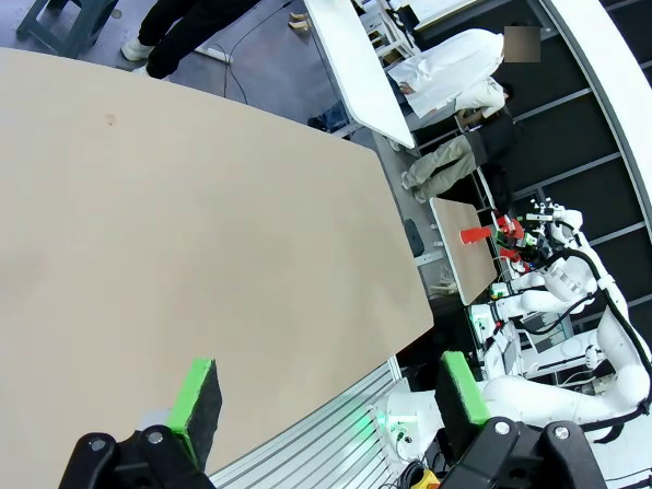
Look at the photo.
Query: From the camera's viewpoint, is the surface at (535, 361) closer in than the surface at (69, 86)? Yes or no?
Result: No.
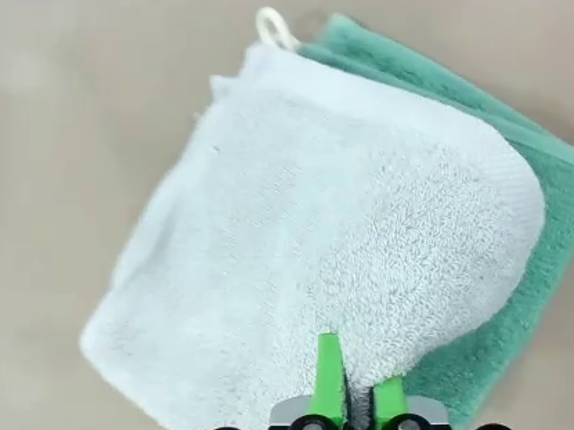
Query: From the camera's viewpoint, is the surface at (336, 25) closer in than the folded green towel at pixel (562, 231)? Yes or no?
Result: No.
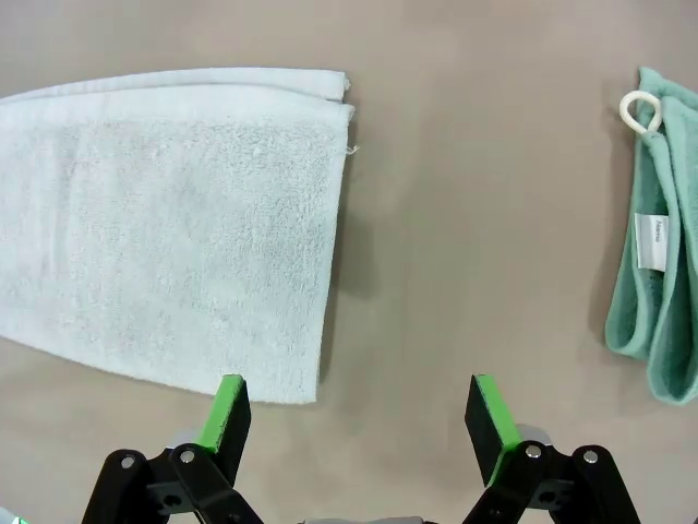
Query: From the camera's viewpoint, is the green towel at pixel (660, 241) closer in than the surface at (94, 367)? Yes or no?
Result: Yes.
